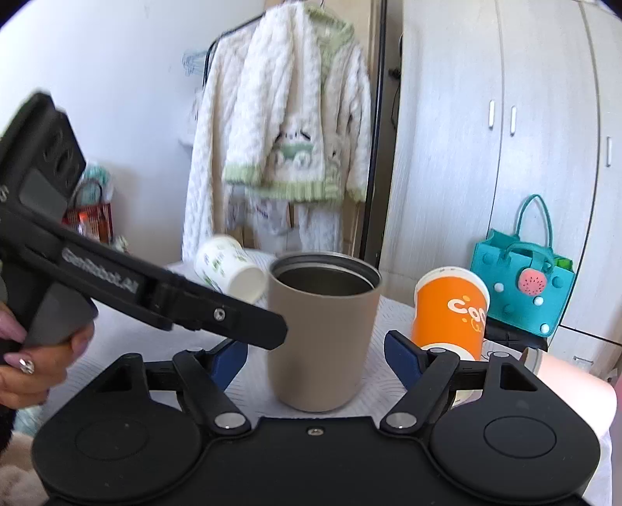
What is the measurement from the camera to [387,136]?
1.082 metres

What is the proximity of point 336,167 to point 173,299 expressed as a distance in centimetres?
82.3

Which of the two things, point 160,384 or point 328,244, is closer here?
point 160,384

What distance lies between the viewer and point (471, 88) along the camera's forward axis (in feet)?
2.222

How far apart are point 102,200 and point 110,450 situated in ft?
4.291

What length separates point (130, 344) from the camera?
23.7cm

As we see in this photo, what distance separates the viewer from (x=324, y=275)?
20.0 centimetres

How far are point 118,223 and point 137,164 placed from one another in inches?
11.63

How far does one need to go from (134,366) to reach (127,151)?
55.80 inches

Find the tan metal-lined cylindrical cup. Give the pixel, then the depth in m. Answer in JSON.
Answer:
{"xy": [325, 335], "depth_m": 0.168}

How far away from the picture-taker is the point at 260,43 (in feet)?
1.905

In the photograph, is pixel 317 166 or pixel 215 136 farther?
pixel 215 136

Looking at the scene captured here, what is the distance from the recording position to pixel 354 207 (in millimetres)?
1140

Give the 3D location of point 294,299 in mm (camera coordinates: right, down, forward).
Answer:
(-11, 16, 163)

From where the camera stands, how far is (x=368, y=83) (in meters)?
0.819

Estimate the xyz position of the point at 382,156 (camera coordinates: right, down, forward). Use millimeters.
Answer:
(263, -437, 1022)

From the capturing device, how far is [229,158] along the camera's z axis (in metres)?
0.699

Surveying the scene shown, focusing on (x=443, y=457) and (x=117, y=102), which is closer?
(x=443, y=457)
